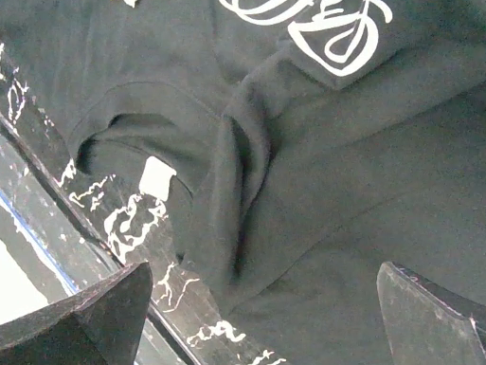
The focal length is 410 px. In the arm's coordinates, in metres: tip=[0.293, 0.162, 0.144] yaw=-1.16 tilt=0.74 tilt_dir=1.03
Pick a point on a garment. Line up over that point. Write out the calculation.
Garment: pixel (348, 156)
Spot straight below the gripper: (358, 197)
Offset right in the picture ~ -0.008 m
Offset up in the picture ~ 0.025 m
Picture right, in the arm's axes = (cos(yaw), sin(yaw)) = (cos(-1.16), sin(-1.16)) = (0.399, -0.917)
Picture up, in the arm's axes = (-sin(yaw), cos(yaw)) = (0.917, 0.399)
Move = offset right * picture right + offset up * picture up = -0.008 * (0.399, -0.917) + 0.025 * (0.917, 0.399) = (0.020, 0.017) m
Goal = tip + move = (0.293, 0.162) + (0.020, 0.017) = (0.313, 0.179) m
Length of the move = sqrt(0.020**2 + 0.017**2) = 0.026 m
Already lined up (within 0.02 m)? 0.026 >= 0.02, so no
